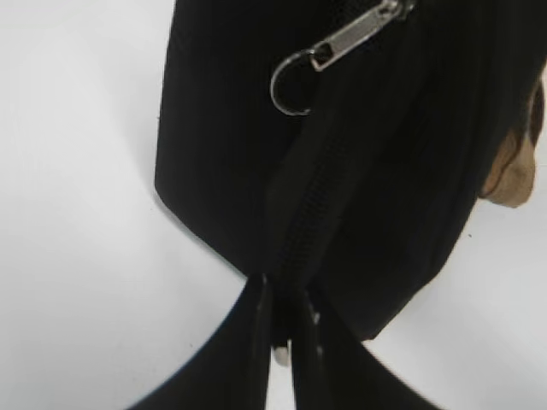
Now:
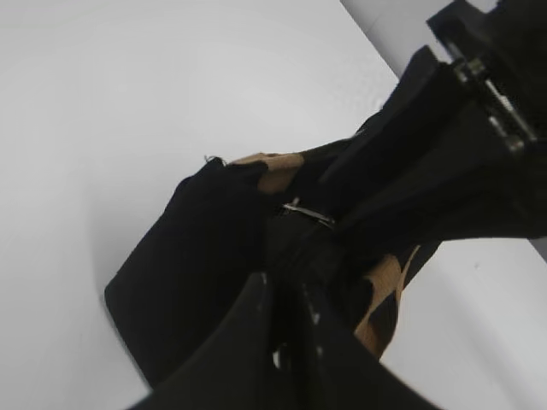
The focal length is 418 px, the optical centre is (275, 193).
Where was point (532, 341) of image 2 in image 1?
out of view
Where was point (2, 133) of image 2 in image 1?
out of view
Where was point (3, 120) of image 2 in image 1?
out of view
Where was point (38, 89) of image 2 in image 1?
out of view
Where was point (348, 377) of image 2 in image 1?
on the gripper
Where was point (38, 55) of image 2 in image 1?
out of view
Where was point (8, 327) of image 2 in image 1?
out of view
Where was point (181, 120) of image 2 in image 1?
out of view
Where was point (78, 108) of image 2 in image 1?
out of view
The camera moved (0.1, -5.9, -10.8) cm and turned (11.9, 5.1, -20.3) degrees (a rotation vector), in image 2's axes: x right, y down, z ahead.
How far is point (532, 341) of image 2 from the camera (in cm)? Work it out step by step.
In image 1: out of view, so can't triangulate
Estimated depth: about 47.3 cm
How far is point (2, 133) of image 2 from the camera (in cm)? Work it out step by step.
In image 1: out of view, so can't triangulate
Estimated depth: about 34.6 cm
